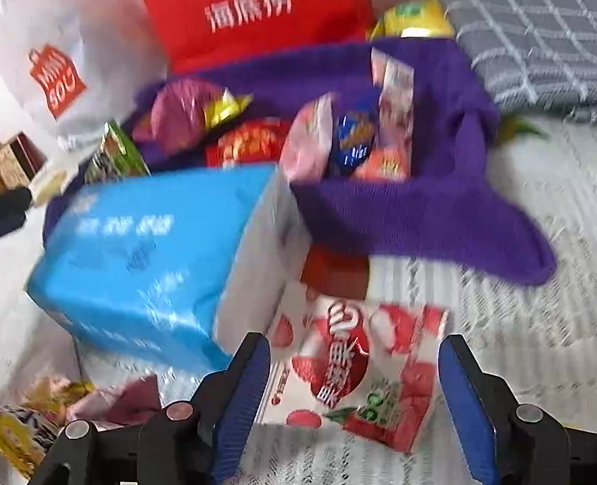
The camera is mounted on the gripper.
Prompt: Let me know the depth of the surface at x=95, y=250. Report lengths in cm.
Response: 16.3

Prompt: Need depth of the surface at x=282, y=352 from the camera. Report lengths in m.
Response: 0.152

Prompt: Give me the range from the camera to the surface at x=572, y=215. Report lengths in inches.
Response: 6.3

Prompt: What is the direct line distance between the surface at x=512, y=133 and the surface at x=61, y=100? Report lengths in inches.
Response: 20.0

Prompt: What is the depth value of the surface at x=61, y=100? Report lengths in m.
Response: 0.382

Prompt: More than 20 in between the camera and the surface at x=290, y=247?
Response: No.

